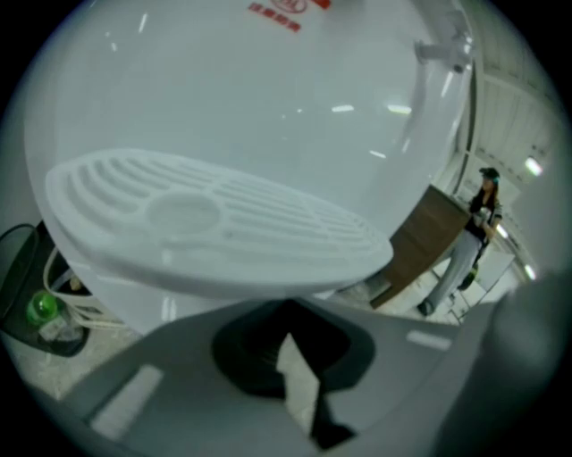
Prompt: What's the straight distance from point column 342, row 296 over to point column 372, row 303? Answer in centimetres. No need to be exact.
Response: roughly 25 cm

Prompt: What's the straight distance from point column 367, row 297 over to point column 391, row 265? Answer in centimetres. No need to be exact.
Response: roughly 27 cm

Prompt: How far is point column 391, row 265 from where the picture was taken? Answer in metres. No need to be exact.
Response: roughly 0.63 m

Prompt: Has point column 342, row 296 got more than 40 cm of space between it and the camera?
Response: yep

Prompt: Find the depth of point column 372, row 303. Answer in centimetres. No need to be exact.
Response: roughly 71 cm

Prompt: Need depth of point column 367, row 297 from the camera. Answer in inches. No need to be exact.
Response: roughly 29 in

